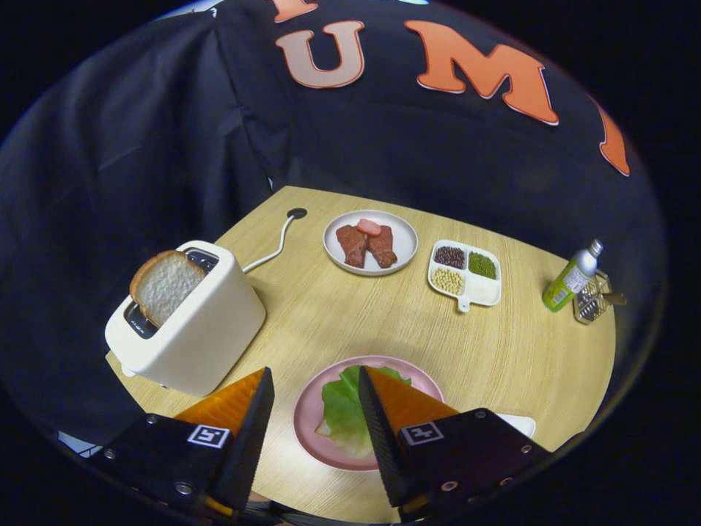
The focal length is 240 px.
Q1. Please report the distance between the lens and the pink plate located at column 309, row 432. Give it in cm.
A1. about 23.8 centimeters

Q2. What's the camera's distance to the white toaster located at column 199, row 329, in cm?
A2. about 23.0 centimeters

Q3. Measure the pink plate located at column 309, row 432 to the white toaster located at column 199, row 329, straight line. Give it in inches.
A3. about 8.3 inches

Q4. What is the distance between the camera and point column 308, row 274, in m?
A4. about 0.476 meters

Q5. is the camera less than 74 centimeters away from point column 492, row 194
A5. yep

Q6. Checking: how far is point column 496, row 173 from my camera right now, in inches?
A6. about 19.8 inches

